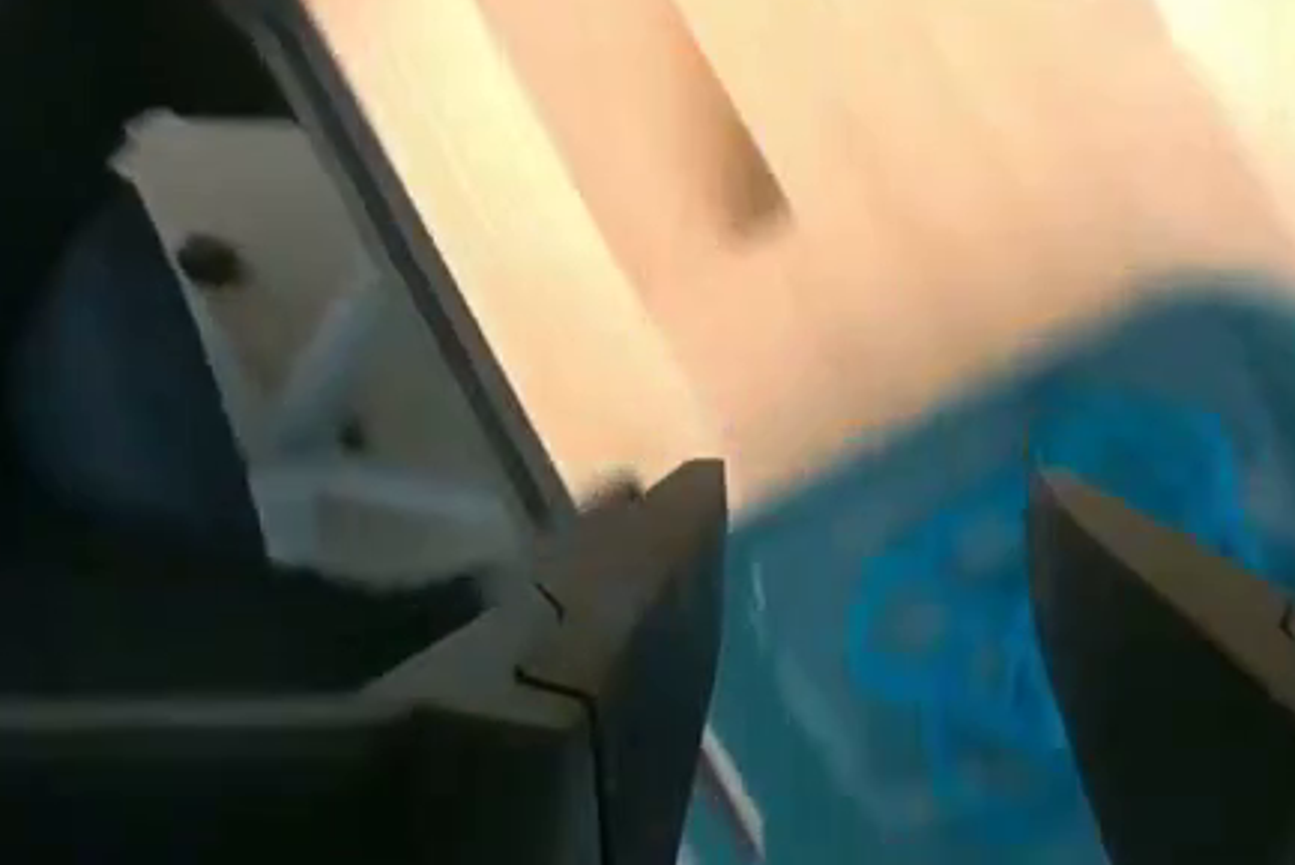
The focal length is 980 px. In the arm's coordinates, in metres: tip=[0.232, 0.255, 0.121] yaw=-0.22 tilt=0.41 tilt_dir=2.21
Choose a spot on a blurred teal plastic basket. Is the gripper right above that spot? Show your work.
Blurred teal plastic basket: pixel (985, 564)
Where the gripper would land: (1005, 366)
Offset right in the picture ≈ -0.003 m
Offset up in the picture ≈ -0.046 m
Picture right, in the arm's axes = (cos(yaw), sin(yaw)) = (cos(-0.22), sin(-0.22)) = (0.976, -0.218)
Picture up, in the arm's axes = (-sin(yaw), cos(yaw)) = (0.218, 0.976)
Move = offset right * picture right + offset up * picture up = -0.003 * (0.976, -0.218) + (-0.046) * (0.218, 0.976) = (-0.013, -0.044) m
Target = tip + move = (0.232, 0.255) + (-0.013, -0.044) = (0.219, 0.211) m
Distance to move = sqrt((-0.013)^2 + (-0.044)^2) = 0.046 m
Lined up (within 0.02 m)? 0.046 >= 0.02, so no
